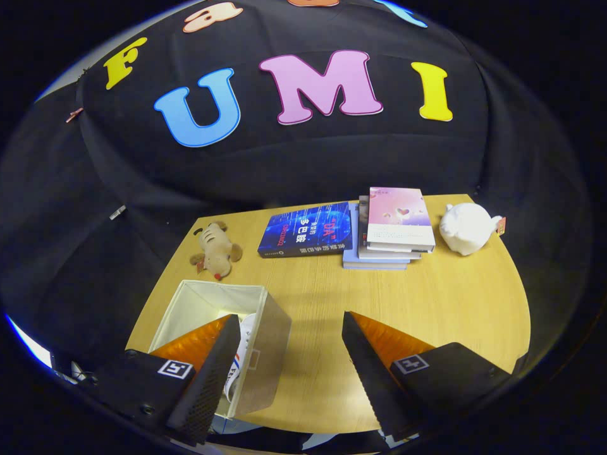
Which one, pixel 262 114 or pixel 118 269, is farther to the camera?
pixel 118 269

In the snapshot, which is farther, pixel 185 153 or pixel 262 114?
pixel 185 153

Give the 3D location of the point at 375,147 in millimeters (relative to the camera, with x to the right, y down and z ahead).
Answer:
(258, -325, 654)

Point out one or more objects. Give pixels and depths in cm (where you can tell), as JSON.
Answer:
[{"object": "white plush toy", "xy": [467, 227], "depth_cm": 40.0}, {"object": "small brown plush toy", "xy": [215, 248], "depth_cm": 60.3}, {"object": "storage box", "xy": [210, 300], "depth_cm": 41.0}, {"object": "white shoe", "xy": [243, 354]}, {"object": "dark blue book", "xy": [304, 230], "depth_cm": 58.8}, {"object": "wooden table", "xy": [451, 303], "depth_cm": 35.6}]

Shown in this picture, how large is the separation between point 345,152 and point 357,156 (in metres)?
0.05

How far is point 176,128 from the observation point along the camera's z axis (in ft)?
2.01

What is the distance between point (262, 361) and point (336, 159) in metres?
0.71

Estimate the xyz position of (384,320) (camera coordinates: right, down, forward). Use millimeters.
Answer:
(176, 225, 378)

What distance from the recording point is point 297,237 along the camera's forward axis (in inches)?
22.66

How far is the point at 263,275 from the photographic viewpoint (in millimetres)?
550

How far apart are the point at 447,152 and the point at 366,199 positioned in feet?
1.44

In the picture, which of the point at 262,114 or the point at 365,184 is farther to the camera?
the point at 365,184

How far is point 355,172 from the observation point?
2.407 ft

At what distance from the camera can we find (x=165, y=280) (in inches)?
24.20

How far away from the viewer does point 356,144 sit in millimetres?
653

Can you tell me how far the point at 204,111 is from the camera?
1.866 ft

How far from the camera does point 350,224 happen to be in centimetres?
56.3

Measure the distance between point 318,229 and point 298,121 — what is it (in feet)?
1.36
